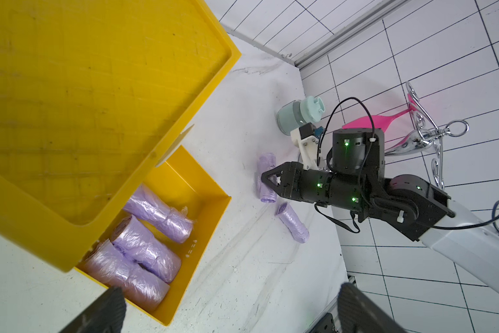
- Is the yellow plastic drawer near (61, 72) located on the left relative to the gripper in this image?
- yep
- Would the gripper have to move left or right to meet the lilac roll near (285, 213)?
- Easy: right.
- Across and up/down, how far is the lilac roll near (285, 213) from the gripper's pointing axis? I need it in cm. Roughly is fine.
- Move 14cm right and 23cm down.
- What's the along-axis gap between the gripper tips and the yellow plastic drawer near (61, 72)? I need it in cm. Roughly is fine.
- That'd be 5cm.
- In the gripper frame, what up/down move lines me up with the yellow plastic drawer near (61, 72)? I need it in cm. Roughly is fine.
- The gripper should go 8cm up.
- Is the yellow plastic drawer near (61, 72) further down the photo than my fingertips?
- Nope.
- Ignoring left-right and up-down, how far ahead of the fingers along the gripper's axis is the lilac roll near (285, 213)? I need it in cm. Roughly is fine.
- 35cm forward.
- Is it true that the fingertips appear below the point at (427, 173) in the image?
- Yep.
